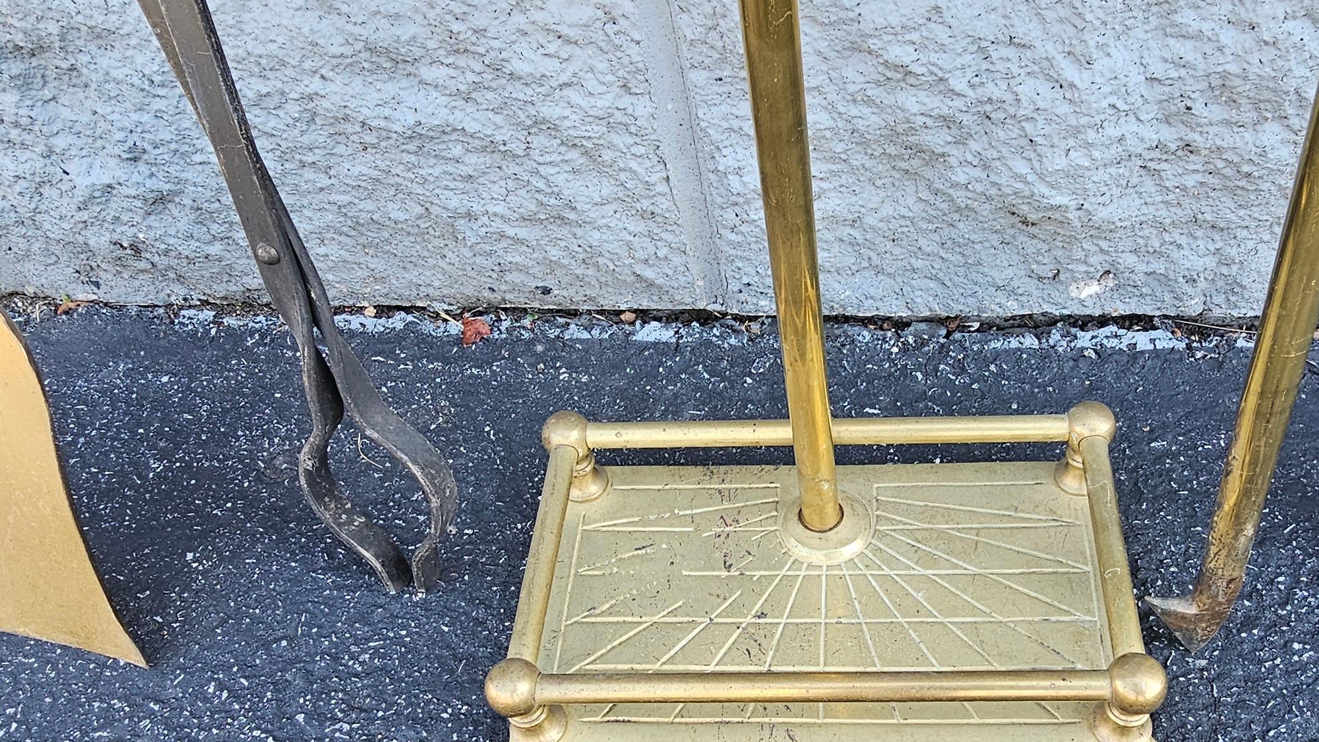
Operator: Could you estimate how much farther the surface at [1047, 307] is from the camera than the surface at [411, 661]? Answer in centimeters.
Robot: 12.2
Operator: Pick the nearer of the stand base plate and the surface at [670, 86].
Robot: stand base plate
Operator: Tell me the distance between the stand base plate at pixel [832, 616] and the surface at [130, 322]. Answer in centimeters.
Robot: 37.9
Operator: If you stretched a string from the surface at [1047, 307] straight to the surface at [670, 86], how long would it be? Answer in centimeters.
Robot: 19.5
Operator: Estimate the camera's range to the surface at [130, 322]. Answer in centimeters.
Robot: 71.6
